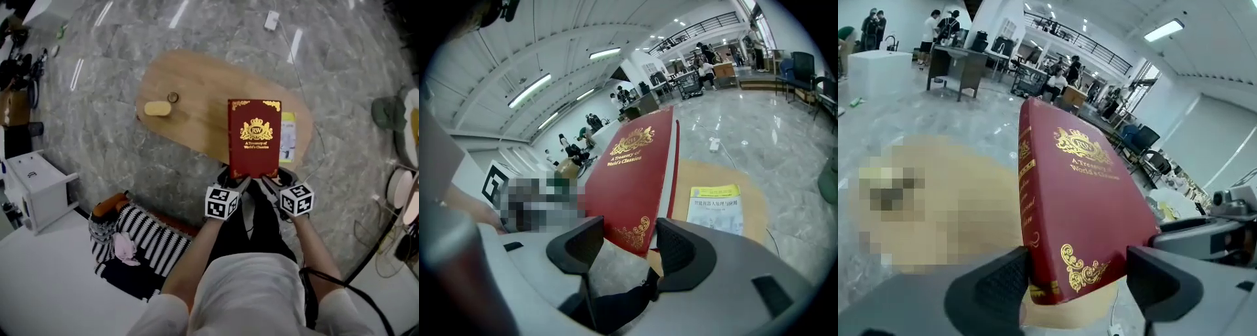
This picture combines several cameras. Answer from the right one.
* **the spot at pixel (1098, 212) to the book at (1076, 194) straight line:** 2 cm
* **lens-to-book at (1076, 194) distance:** 10 cm
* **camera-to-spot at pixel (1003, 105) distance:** 248 cm
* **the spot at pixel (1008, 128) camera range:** 189 cm
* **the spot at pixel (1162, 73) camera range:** 289 cm
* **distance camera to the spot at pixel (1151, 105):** 367 cm
